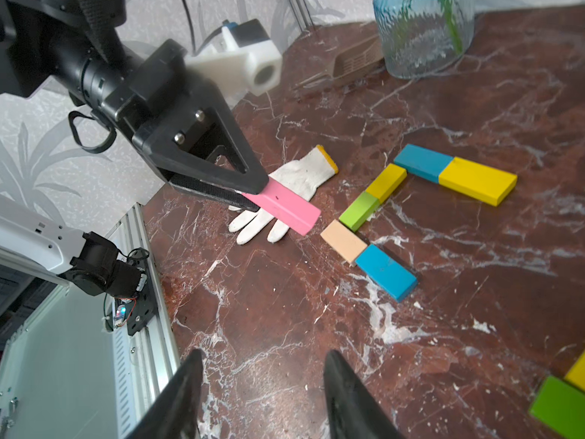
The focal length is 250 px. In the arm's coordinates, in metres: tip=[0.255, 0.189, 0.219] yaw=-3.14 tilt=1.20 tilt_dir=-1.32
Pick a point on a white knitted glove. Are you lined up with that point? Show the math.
White knitted glove: pixel (304, 173)
Going straight down, the gripper lands at: (382, 402)
Offset right in the image ≈ -0.045 m
Offset up in the image ≈ 0.301 m
Image right, in the arm's axes = (cos(yaw), sin(yaw)) = (cos(-3.14), sin(-3.14)) = (-1.000, -0.002)
Image up, in the arm's axes = (-sin(yaw), cos(yaw)) = (0.002, -1.000)
Move = offset right × image right + offset up × image up = -0.045 × (-1.000, -0.002) + 0.301 × (0.002, -1.000) = (0.046, -0.301) m
Target = tip + move = (0.255, 0.189) + (0.046, -0.301) = (0.301, -0.112) m
Length of the move = √(0.046² + (-0.301)²) = 0.304 m
Lined up (within 0.02 m)? 0.304 ≥ 0.02, so no
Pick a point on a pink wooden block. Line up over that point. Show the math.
Pink wooden block: pixel (279, 200)
Going straight down, the gripper lands at: (382, 402)
Offset right in the image ≈ -0.007 m
Offset up in the image ≈ 0.100 m
Image right, in the arm's axes = (cos(yaw), sin(yaw)) = (cos(-3.14), sin(-3.14)) = (-1.000, -0.002)
Image up, in the arm's axes = (-sin(yaw), cos(yaw)) = (0.002, -1.000)
Move = offset right × image right + offset up × image up = -0.007 × (-1.000, -0.002) + 0.100 × (0.002, -1.000) = (0.007, -0.100) m
Target = tip + move = (0.255, 0.189) + (0.007, -0.100) = (0.262, 0.089) m
Length of the move = √(0.007² + (-0.100)²) = 0.100 m
Lined up already (within 0.02 m)? 0.100 ≥ 0.02, so no
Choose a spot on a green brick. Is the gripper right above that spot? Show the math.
Green brick: pixel (366, 203)
Going straight down, the gripper lands at: (382, 402)
Offset right in the image ≈ 0.037 m (as if seen from straight overhead; perspective puts the point's pixel left of the landing spot)
Offset up in the image ≈ 0.201 m
Image right, in the arm's axes = (cos(yaw), sin(yaw)) = (cos(-3.14), sin(-3.14)) = (-1.000, -0.002)
Image up, in the arm's axes = (-sin(yaw), cos(yaw)) = (0.002, -1.000)
Move = offset right × image right + offset up × image up = 0.037 × (-1.000, -0.002) + 0.201 × (0.002, -1.000) = (-0.037, -0.201) m
Target = tip + move = (0.255, 0.189) + (-0.037, -0.201) = (0.218, -0.012) m
Length of the move = √((-0.037)² + (-0.201)²) = 0.204 m
Lined up (within 0.02 m)? 0.204 ≥ 0.02, so no
